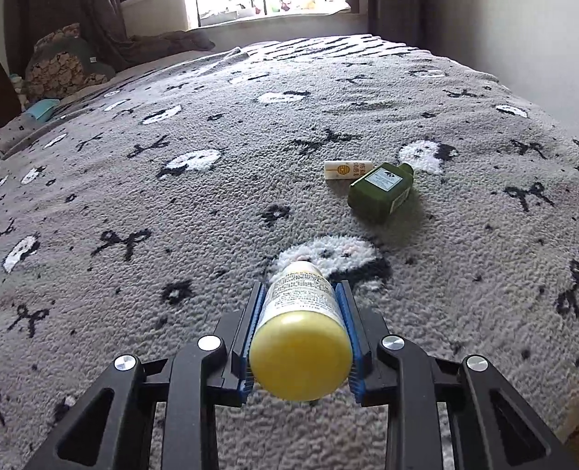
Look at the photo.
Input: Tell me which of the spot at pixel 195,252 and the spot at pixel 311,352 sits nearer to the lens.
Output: The spot at pixel 311,352
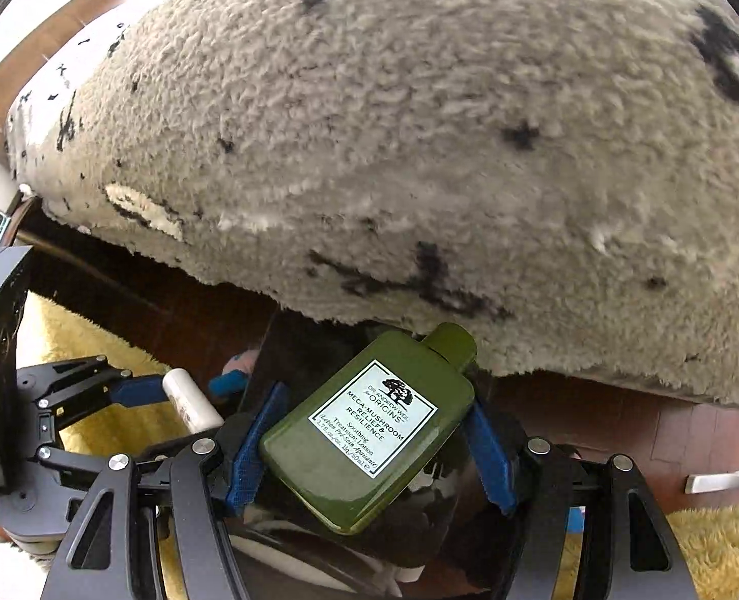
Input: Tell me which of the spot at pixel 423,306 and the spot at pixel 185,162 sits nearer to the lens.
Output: The spot at pixel 185,162
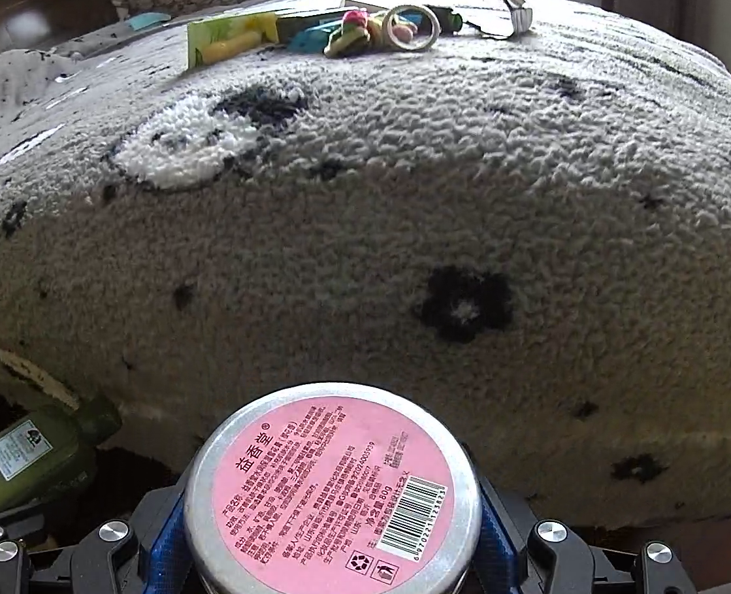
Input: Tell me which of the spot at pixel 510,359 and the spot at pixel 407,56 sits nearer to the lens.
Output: The spot at pixel 510,359
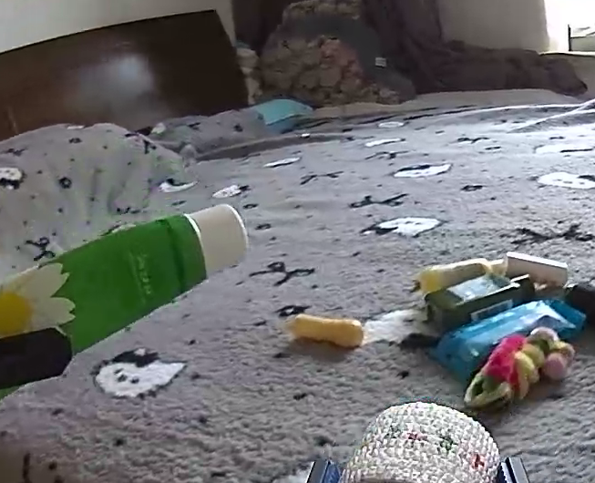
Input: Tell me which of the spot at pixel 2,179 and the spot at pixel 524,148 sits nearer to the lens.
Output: The spot at pixel 524,148
